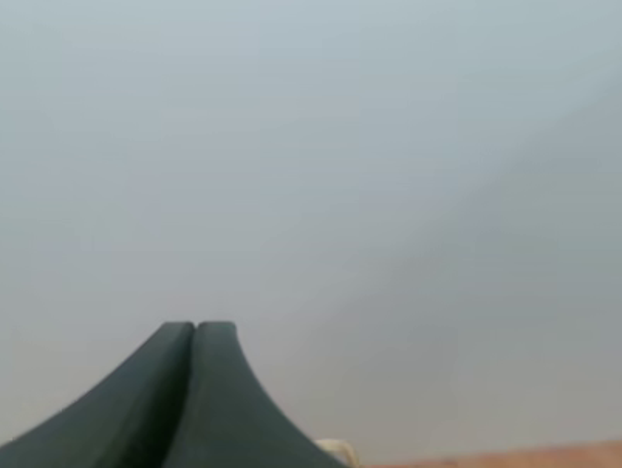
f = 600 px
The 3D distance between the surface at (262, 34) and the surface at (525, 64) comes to twenty-one centimetres.
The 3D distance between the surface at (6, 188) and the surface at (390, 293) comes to thirty-three centimetres.
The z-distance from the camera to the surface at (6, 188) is forty-six centimetres.
